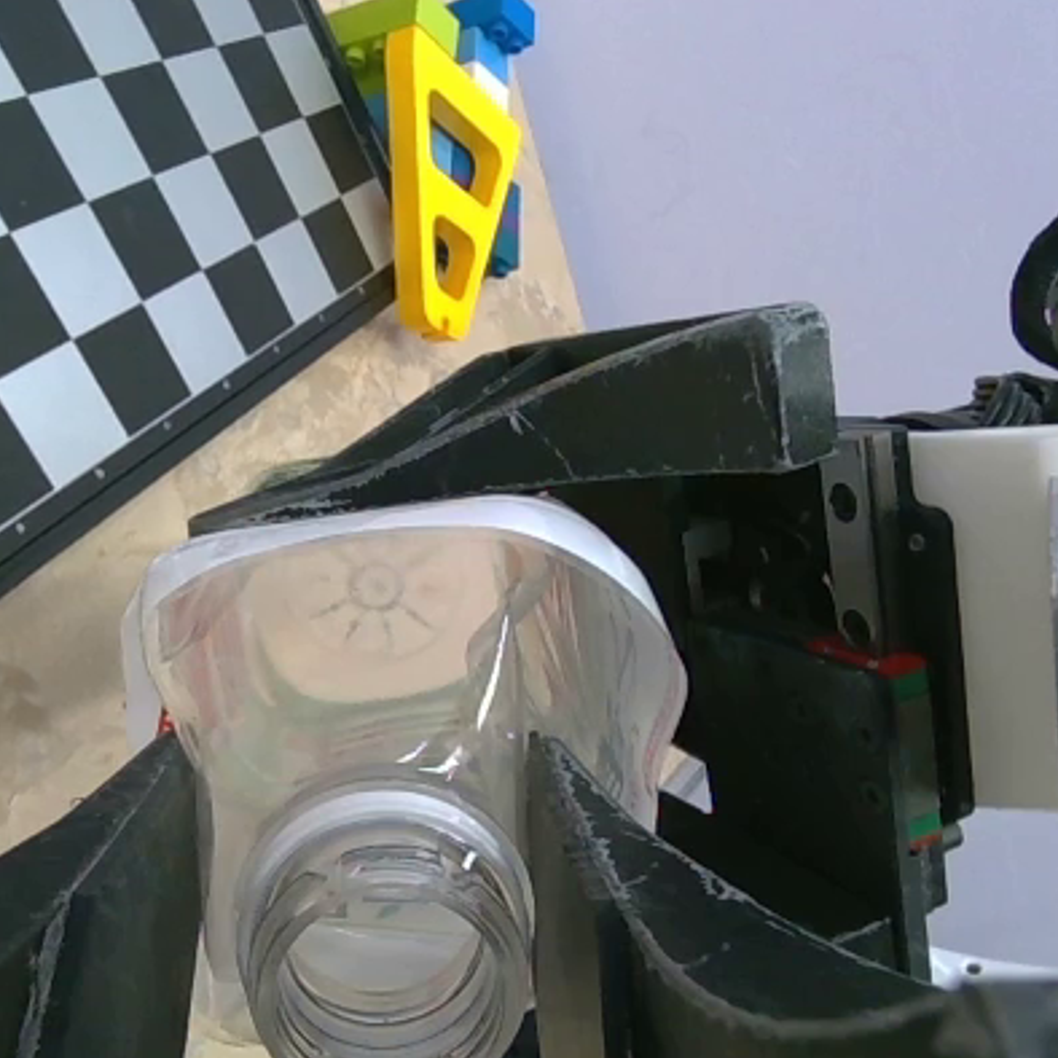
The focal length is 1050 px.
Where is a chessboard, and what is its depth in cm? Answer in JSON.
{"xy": [157, 234], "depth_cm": 36.3}
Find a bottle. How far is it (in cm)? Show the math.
Position in the image: (355, 669)
Endpoints: (357, 513), (509, 1042)
Size in the image = sqrt((509 - 357)^2 + (1042 - 513)^2) = 550 px
Real size: about 7.8 cm
Distance = focal length * real size / size in the image = 1050 * 7.8 / 550 = 14.9 cm
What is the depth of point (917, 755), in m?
0.16
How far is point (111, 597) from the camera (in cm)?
34.7
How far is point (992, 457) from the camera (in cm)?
15.7
